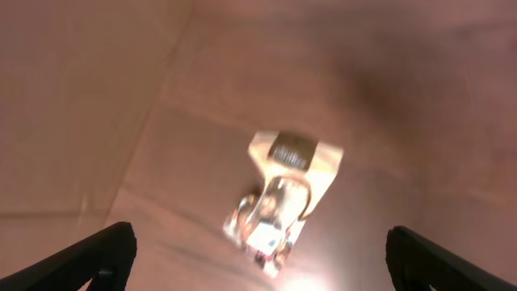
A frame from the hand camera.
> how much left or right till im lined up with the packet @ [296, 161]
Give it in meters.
0.059 meters right, roughly.
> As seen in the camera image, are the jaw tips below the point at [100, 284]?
No.
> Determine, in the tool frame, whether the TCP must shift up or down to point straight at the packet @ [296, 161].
It's down.
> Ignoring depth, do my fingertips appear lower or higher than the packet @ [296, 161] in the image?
The fingertips are lower in the image.
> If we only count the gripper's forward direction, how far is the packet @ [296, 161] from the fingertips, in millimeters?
About 298 millimeters.
